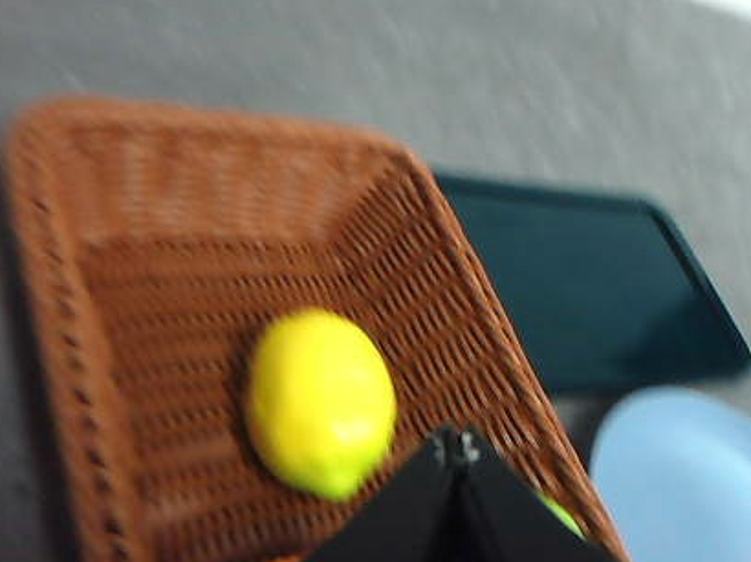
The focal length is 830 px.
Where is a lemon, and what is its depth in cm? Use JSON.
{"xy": [321, 399], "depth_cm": 30.7}
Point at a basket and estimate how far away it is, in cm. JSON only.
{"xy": [178, 226], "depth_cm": 38.3}
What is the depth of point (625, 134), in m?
0.716
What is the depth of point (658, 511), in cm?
45.5
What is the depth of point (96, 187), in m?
0.348
